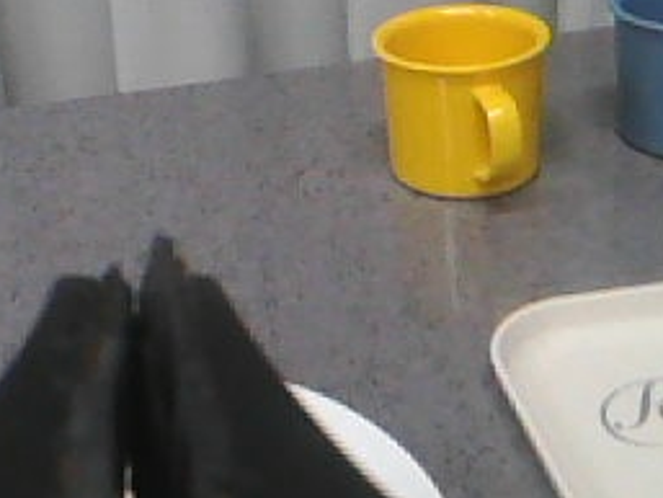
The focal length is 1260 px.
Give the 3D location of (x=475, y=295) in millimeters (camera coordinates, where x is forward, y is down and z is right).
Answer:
(526, 17, 56)

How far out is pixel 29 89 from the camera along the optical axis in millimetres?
735

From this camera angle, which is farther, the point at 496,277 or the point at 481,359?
the point at 496,277

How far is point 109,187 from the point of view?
0.63m

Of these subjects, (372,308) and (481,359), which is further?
(372,308)

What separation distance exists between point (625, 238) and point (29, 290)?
25.3cm

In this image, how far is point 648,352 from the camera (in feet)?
1.58

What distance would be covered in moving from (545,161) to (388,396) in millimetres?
195

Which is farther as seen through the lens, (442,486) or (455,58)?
(455,58)

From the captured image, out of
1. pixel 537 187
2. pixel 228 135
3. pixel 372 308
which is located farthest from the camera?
pixel 228 135

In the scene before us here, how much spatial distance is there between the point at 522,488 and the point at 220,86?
1.200 feet

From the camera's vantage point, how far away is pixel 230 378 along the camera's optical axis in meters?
0.10

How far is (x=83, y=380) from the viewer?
0.10 meters

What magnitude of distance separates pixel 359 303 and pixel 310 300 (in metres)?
0.02

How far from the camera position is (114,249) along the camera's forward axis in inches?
22.66

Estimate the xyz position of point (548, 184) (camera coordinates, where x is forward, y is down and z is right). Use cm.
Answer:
(60.3, -3.1, 9.8)

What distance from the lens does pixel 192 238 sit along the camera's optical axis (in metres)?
0.58

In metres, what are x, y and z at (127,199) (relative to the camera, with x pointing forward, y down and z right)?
(0.614, -0.023, -0.099)

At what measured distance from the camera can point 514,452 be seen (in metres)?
0.44

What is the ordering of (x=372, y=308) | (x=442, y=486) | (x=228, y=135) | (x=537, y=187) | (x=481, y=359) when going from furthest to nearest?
(x=228, y=135) > (x=537, y=187) > (x=372, y=308) > (x=481, y=359) > (x=442, y=486)

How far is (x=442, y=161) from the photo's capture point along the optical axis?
1.923 ft

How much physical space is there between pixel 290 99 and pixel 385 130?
0.07m

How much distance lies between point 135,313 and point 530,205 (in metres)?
0.48
